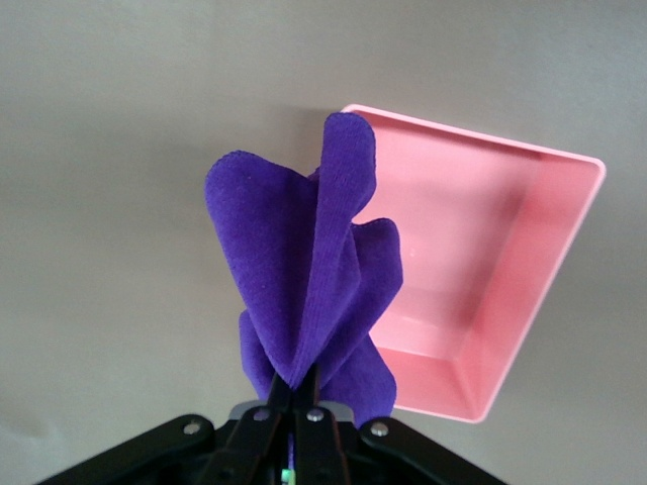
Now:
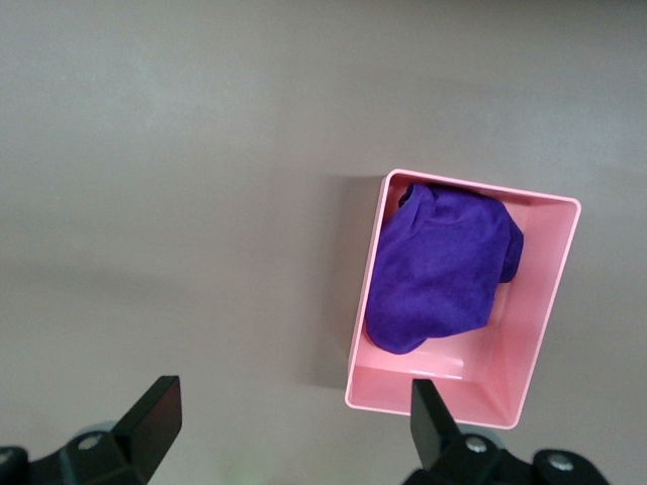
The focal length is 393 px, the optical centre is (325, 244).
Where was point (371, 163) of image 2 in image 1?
[335, 94]
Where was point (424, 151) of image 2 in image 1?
[407, 77]
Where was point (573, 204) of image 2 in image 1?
[596, 166]
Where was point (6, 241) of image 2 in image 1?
out of view
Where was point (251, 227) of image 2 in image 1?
[185, 168]
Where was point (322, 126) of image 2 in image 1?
[273, 37]
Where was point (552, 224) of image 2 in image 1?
[564, 189]
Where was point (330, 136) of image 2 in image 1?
[282, 52]
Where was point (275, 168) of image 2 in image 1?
[212, 92]
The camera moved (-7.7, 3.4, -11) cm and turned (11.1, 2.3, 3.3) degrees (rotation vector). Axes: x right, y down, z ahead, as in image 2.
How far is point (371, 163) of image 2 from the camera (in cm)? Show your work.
In image 1: (335, 94)
Lens distortion: small
With the camera's turn undone = (335, 94) rotated by (-11.1, -2.3, -3.3) degrees = (313, 176)
Disparity in x = 313 − 371 = -58 px
Pixels from centre = 313 − 325 = -12 px
Depth = (focal length × move right − pixels from centre × move ahead) ÷ disparity = (393 × (-7.7) − (-12) × (-11)) ÷ (-58) = (-3026.1 − 132) ÷ (-58) = -3158.1 ÷ (-58) = 54.4 cm
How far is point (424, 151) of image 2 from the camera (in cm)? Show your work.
In image 1: (407, 77)
Lens distortion: small
With the camera's turn undone = (407, 77) rotated by (-11.1, -2.3, -3.3) degrees = (379, 158)
Disparity in x = 379 − 424 = -45 px
Pixels from centre = 379 − 325 = 54 px
Depth = (focal length × move right − pixels from centre × move ahead) ÷ disparity = (393 × (-7.7) − 54 × (-11)) ÷ (-45) = (-3026.1 − (-594)) ÷ (-45) = -2432.1 ÷ (-45) = 54.0 cm
